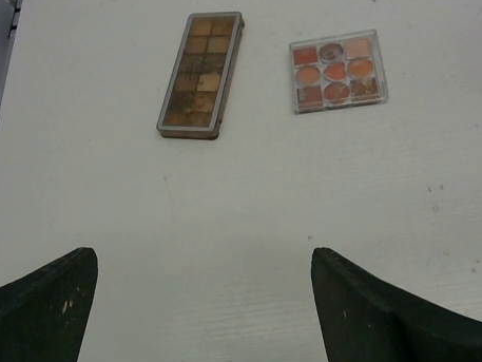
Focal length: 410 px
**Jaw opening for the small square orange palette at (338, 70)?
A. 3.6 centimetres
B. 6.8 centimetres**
B

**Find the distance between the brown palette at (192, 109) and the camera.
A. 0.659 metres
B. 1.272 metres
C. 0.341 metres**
C

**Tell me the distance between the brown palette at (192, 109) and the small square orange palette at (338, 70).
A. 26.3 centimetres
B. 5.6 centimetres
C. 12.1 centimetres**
C

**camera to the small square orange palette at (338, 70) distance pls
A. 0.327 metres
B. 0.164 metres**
A

